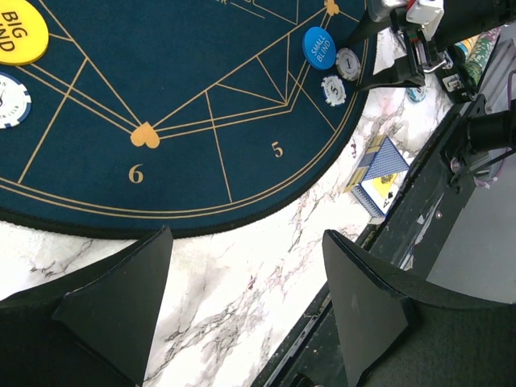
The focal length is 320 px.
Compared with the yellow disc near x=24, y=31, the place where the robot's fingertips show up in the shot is lower.
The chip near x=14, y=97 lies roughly 8 in from the fingertips.
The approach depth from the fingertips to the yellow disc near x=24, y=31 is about 6 in.
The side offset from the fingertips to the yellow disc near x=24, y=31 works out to 6 in left.
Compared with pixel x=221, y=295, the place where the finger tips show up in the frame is higher.
